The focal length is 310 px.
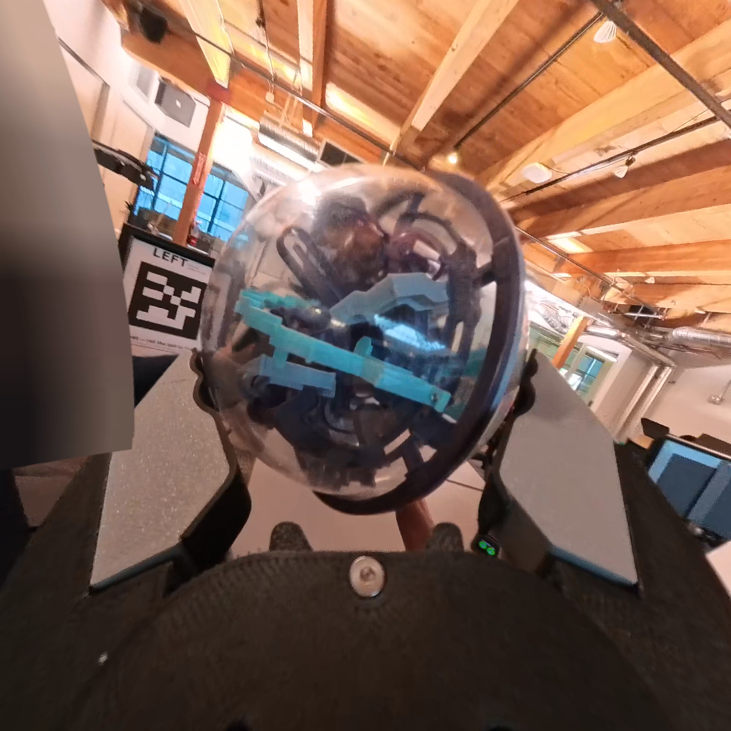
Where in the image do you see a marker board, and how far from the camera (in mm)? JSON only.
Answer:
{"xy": [166, 300], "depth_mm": 752}

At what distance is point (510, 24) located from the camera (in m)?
2.319

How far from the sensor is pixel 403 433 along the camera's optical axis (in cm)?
10.1

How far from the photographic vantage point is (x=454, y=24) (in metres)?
2.501

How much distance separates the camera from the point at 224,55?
3.965 metres

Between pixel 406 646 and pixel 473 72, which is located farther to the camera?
pixel 473 72

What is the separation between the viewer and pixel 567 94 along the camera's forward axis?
2.675 m

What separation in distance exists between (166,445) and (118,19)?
6.451 metres

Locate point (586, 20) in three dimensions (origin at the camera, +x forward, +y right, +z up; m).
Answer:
(2.096, 1.513, 2.356)

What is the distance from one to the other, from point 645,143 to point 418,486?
13.651 feet

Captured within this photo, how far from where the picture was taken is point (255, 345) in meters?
0.108

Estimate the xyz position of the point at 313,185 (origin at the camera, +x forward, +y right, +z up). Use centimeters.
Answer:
(11.6, -1.9, 6.8)

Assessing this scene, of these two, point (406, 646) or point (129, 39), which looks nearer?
point (406, 646)

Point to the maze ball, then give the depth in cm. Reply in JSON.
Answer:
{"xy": [364, 328], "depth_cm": 10.2}

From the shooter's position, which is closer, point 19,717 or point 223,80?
point 19,717

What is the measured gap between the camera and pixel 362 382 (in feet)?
0.331

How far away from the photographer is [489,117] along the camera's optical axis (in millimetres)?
3163

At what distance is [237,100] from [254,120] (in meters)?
0.305

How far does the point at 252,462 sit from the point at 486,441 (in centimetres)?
71.1
